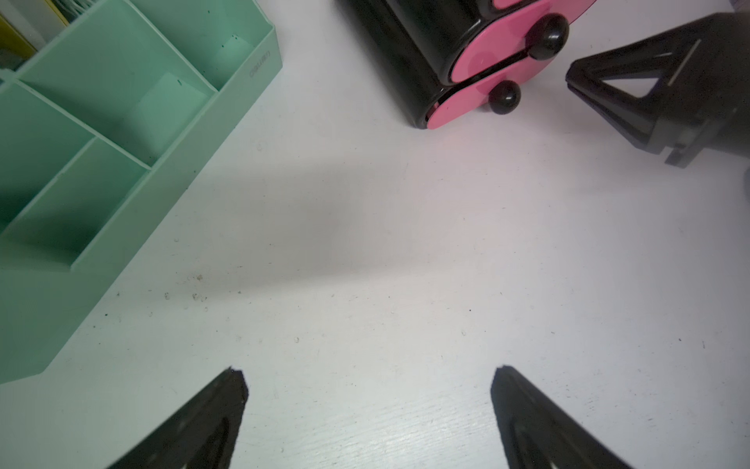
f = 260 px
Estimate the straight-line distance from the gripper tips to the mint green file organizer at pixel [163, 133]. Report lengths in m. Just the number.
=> 0.255
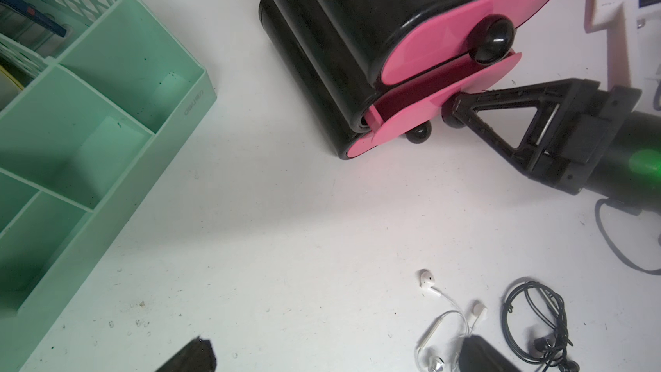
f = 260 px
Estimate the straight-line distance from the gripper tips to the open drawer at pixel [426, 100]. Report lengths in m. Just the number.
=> 0.198
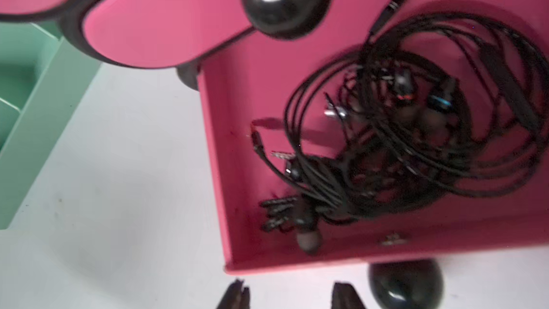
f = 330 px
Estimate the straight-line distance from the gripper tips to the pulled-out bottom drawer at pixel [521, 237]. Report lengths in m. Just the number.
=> 0.082
